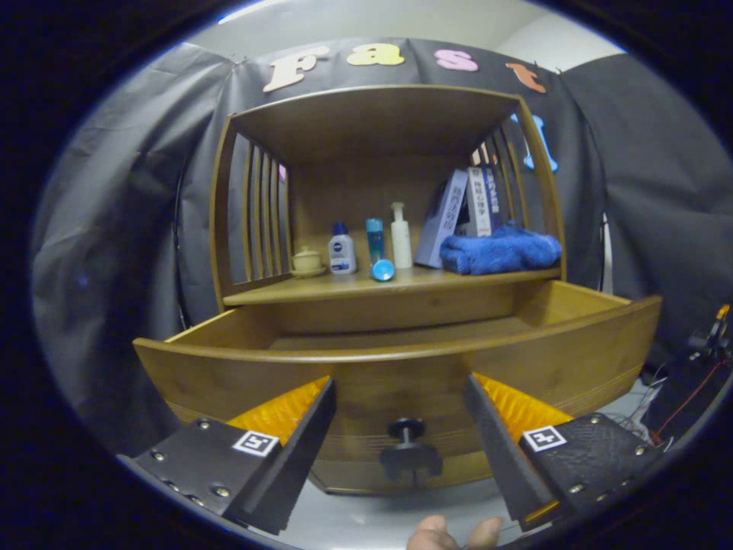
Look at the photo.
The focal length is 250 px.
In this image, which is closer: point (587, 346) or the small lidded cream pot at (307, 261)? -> Point (587, 346).
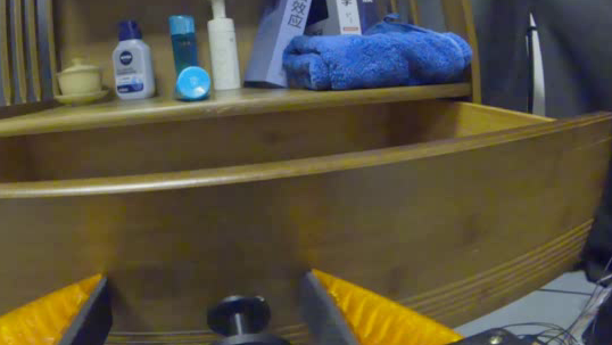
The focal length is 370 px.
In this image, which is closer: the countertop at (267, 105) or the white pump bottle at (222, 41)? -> The countertop.
